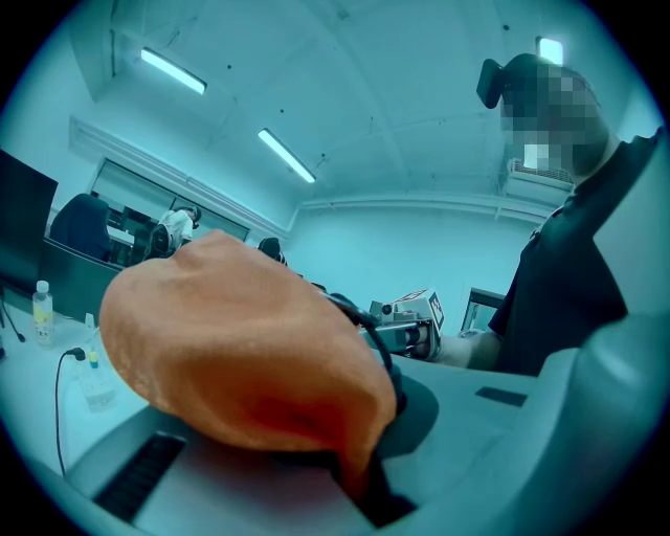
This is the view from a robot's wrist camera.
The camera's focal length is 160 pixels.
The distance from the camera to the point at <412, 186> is 237 cm.
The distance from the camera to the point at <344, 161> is 244 cm.
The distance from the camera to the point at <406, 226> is 231 cm.
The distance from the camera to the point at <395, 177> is 236 cm.
